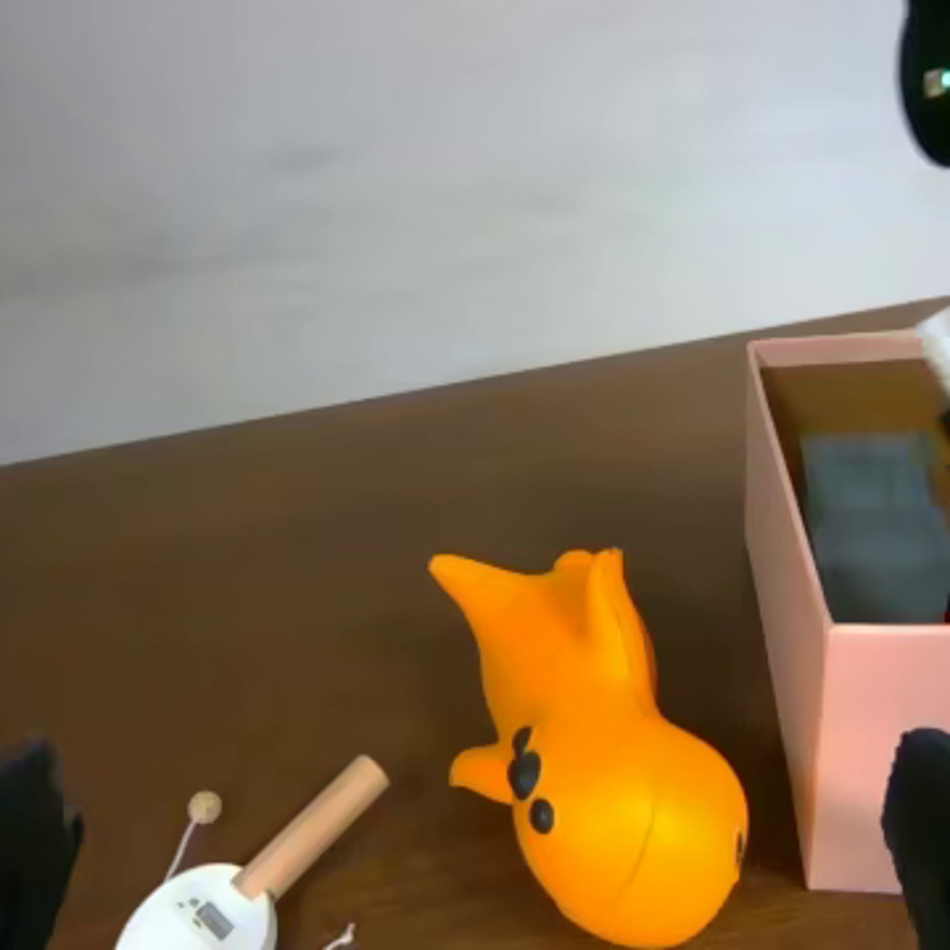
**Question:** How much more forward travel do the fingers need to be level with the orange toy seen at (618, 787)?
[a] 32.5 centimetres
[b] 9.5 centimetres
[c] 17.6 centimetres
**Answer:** [b] 9.5 centimetres

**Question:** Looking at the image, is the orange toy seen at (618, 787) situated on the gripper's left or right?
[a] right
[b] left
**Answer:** [a] right

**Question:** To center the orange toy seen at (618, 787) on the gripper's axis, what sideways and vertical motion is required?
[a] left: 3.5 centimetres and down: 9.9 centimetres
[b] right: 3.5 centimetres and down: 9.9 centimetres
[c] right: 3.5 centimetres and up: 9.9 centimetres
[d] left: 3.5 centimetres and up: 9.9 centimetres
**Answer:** [b] right: 3.5 centimetres and down: 9.9 centimetres

